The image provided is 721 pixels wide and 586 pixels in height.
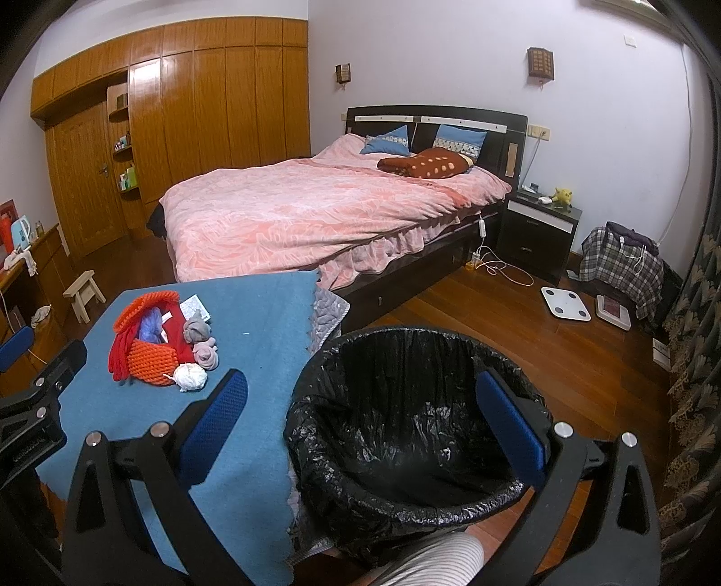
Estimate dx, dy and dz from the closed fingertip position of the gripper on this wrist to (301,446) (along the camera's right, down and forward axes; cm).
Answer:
(-6.6, 12.3, 12.7)

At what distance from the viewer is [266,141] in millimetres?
2910

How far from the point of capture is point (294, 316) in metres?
0.502

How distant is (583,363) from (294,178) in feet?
5.943

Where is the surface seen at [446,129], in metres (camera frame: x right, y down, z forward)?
(0.658, -1.307, 1.809)

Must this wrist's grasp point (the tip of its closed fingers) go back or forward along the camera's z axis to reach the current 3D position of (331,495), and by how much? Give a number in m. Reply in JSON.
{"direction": "forward", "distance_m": 0.087}

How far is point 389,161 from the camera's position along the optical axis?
161.1cm

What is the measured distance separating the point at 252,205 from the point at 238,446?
954 millimetres

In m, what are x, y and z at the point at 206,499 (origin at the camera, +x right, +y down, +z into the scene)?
(-0.182, 0.236, 0.217)

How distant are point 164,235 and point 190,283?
1.484m

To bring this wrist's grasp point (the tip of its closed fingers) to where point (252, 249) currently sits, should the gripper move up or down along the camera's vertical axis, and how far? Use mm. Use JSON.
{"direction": "up", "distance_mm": 176}

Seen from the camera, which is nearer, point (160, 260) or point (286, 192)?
point (286, 192)

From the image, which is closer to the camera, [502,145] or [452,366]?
[452,366]

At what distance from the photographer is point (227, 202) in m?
1.040

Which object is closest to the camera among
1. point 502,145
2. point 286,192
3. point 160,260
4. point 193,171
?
point 286,192

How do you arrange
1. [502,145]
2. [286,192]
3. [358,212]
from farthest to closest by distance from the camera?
[502,145]
[286,192]
[358,212]

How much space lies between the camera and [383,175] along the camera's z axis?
1.518m

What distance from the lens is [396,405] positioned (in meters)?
0.460

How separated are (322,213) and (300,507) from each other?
87.8cm

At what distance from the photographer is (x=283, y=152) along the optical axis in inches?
123.70

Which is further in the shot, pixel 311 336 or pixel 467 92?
pixel 467 92

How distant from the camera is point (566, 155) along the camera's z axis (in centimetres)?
131.1

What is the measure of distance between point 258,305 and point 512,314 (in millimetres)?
1219

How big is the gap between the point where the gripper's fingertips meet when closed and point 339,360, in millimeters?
281

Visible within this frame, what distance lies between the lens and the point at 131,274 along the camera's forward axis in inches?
67.70

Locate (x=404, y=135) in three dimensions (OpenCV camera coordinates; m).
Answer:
(0.371, -1.414, 2.122)

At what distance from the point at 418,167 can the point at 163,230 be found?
175.5cm
